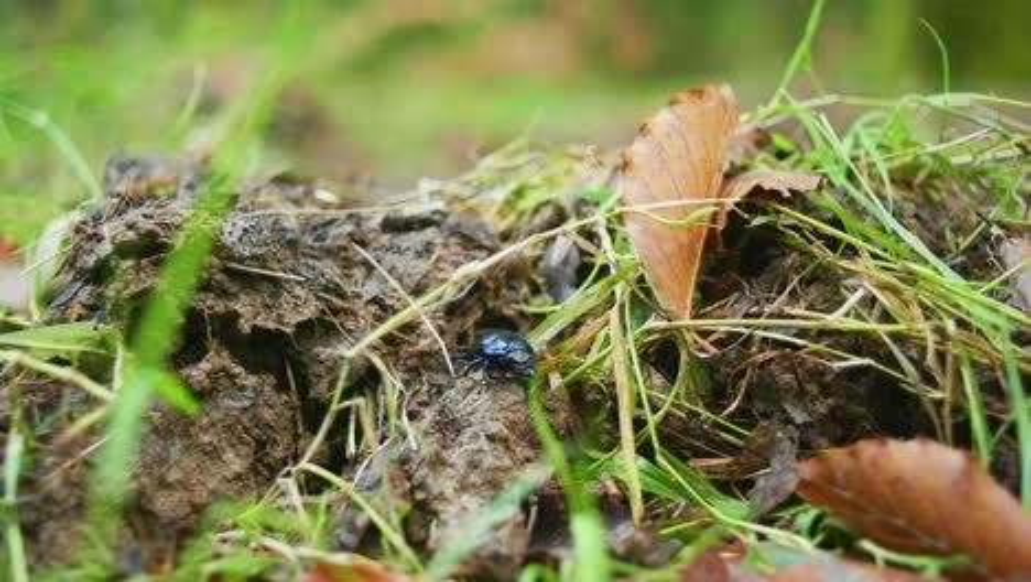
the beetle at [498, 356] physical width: 1.1 centimeters
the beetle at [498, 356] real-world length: 1.9 centimeters
